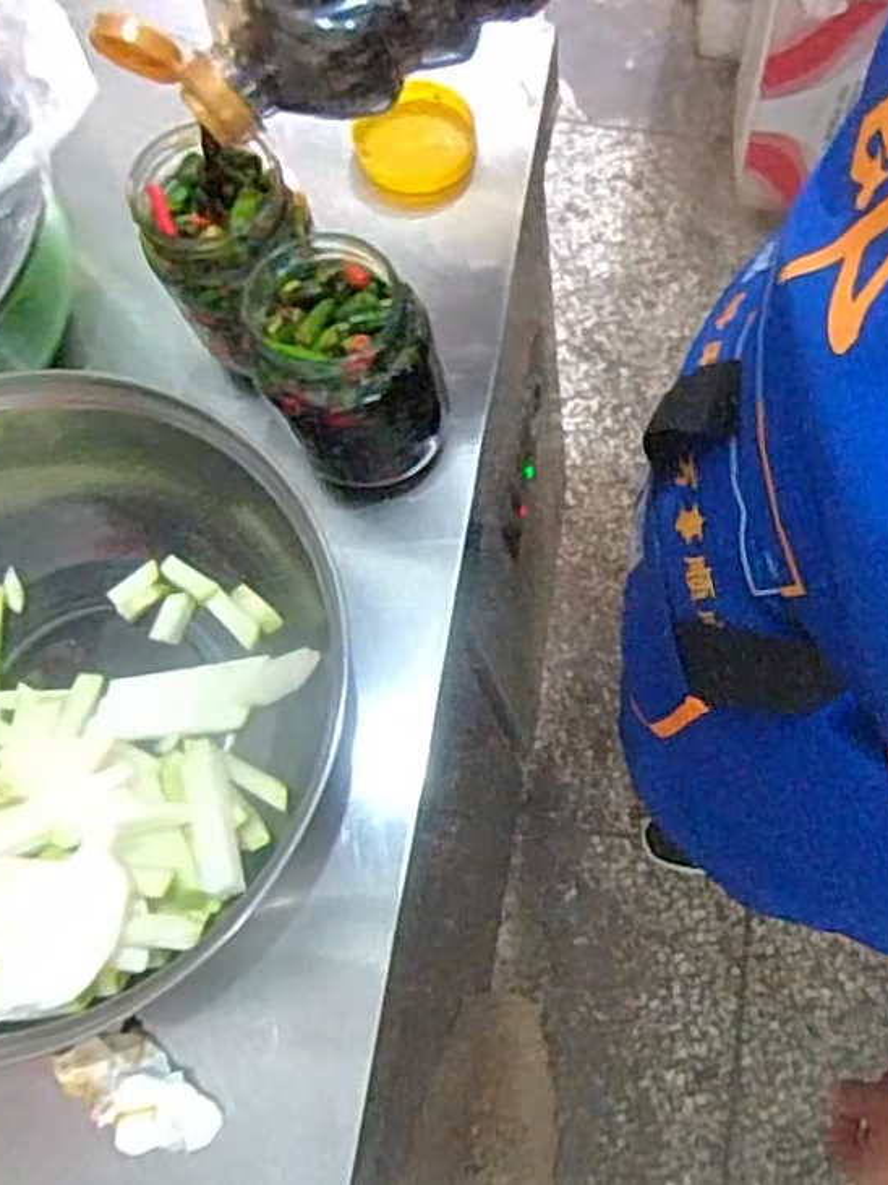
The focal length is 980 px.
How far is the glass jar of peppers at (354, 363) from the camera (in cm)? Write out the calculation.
Edge pixels: (342, 233), (344, 492)
Actual span ~ 12.3 cm
Span in pixels = sqrt((344 - 342)**2 + (492 - 233)**2) = 259 px
Depth = focal length * actual span / span in pixels = 980 * 12.3 / 259 = 46.5 cm
